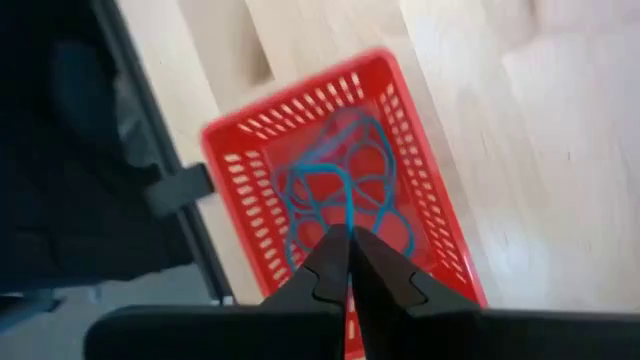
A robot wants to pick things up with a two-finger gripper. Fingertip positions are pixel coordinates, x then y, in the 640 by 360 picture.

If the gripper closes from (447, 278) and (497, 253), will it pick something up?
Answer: No

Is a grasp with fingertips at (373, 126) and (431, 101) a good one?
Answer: Yes

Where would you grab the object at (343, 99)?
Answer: [[320, 54], [346, 125]]

